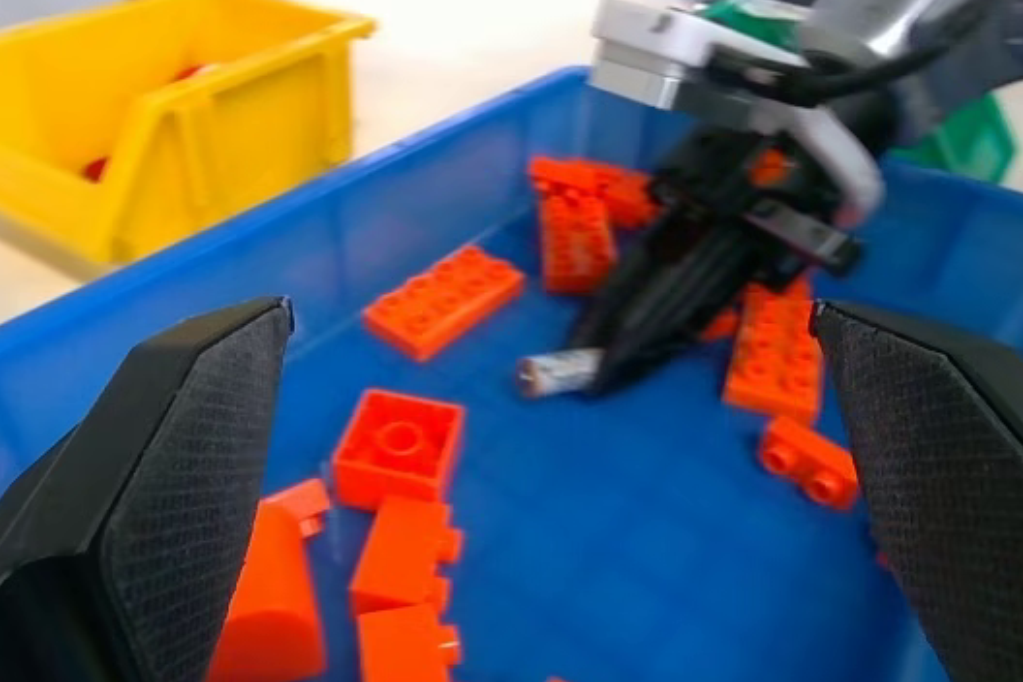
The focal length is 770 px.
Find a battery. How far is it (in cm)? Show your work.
Pixel: (558, 372)
Endpoints: (518, 379), (596, 366)
Apparent size = √((596 − 518)² + (379 − 366)²) = 79 px
Physical size ≈ 2.7 cm
Distance from the camera = focal length × physical size ÷ apparent size = 770 × 2.7 ÷ 79 = 26.3 cm
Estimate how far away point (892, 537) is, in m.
0.084
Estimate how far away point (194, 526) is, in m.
0.071
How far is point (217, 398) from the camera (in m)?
0.078
